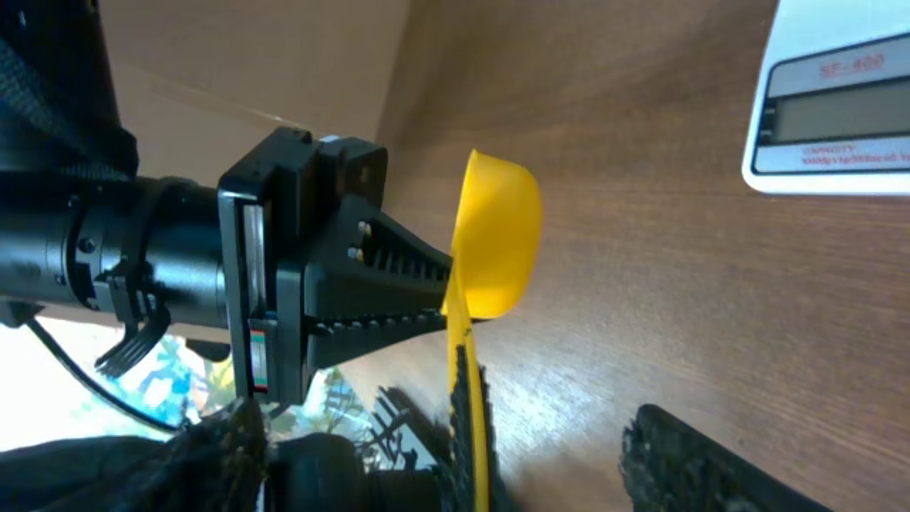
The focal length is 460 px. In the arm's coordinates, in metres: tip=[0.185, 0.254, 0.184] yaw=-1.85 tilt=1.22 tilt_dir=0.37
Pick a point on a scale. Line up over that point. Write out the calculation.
Scale: at (829, 127)
Spot straight below the gripper: (473, 426)
Error right in the image ≈ 0.033 m
Error up in the image ≈ 0.130 m
Image right, in the arm's axes = (cos(yaw), sin(yaw)) = (cos(-1.85), sin(-1.85)) = (-0.276, -0.961)
Image up, in the arm's axes = (-sin(yaw), cos(yaw)) = (0.961, -0.276)
Move = error right · image right + error up · image up = 0.033 · (-0.276, -0.961) + 0.130 · (0.961, -0.276) = (0.116, -0.068) m
Goal = tip + move = (0.185, 0.254) + (0.116, -0.068) = (0.301, 0.186) m
Length of the move = √(0.116² + (-0.068)²) = 0.134 m
Lined up before moving (within 0.02 m)? 0.134 ≥ 0.02, so no
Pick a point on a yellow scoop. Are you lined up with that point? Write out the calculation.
Yellow scoop: at (498, 221)
Spot straight below the gripper: (473, 426)
Error right in the image ≈ -0.025 m (measured in the arm's xy plane; from this camera angle, the point appears right of the landing spot)
Error up in the image ≈ 0.068 m
Image right, in the arm's axes = (cos(yaw), sin(yaw)) = (cos(-1.85), sin(-1.85)) = (-0.276, -0.961)
Image up, in the arm's axes = (-sin(yaw), cos(yaw)) = (0.961, -0.276)
Move = error right · image right + error up · image up = -0.025 · (-0.276, -0.961) + 0.068 · (0.961, -0.276) = (0.072, 0.005) m
Goal = tip + move = (0.185, 0.254) + (0.072, 0.005) = (0.257, 0.259) m
Length of the move = √(0.072² + 0.005²) = 0.072 m
Lined up (within 0.02 m)? 0.072 ≥ 0.02, so no
